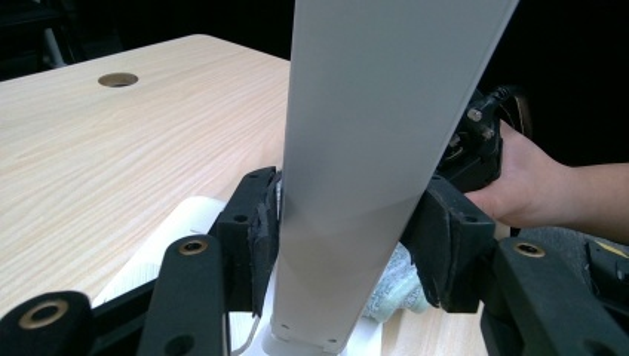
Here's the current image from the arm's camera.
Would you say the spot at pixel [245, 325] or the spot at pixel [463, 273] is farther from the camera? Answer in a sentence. Measured from the camera, the farther of the spot at pixel [245, 325] and the spot at pixel [463, 273] is the spot at pixel [245, 325].
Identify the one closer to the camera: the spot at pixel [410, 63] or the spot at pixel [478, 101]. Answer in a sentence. Of the spot at pixel [410, 63] and the spot at pixel [478, 101], the shallower in depth is the spot at pixel [410, 63].
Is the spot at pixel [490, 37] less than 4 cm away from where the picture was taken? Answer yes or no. No.
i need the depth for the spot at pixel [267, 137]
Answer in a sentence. The camera is separated from the spot at pixel [267, 137] by 37.9 cm.
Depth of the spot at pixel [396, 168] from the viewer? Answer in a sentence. The spot at pixel [396, 168] has a depth from the camera of 8.1 cm.
